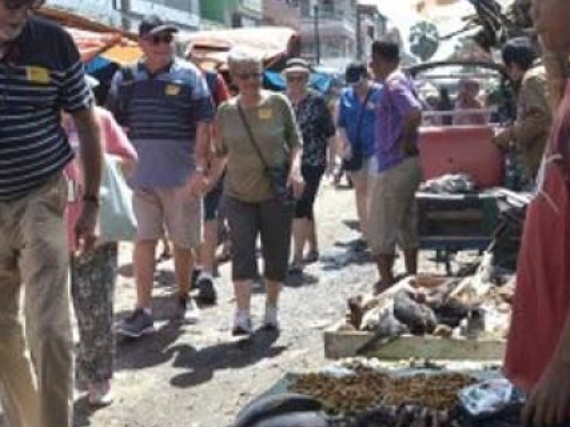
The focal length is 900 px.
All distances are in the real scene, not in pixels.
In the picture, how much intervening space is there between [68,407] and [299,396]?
1.22 metres

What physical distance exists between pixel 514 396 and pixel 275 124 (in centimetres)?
403

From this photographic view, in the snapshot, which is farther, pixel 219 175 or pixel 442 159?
pixel 442 159

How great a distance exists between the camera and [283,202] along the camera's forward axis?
23.1ft

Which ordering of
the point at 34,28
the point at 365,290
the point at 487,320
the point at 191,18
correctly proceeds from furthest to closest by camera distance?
1. the point at 191,18
2. the point at 365,290
3. the point at 487,320
4. the point at 34,28

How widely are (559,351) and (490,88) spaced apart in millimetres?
16750

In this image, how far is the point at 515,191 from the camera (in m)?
9.41

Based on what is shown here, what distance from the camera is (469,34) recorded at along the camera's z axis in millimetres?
15173

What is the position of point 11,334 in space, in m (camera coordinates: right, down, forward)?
(-1.32, 0.58, 4.36)

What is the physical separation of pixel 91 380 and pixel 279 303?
3.01 metres

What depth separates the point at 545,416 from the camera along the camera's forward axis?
2296 mm

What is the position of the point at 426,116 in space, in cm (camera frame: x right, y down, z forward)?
(191, -131, 1216)

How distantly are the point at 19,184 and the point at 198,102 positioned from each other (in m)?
3.06

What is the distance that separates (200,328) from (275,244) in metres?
1.03

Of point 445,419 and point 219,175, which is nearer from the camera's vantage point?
point 445,419

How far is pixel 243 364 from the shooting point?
6.53m

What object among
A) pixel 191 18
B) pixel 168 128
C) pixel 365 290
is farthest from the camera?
pixel 191 18

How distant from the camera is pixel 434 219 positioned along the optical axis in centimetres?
882

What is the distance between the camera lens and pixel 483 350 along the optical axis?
524 centimetres

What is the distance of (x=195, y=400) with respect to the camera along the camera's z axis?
5.80 m

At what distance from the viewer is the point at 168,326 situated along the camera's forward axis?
7.55 meters

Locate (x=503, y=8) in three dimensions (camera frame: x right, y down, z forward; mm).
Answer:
(3134, -2930, 12895)

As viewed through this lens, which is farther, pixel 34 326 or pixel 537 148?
pixel 537 148
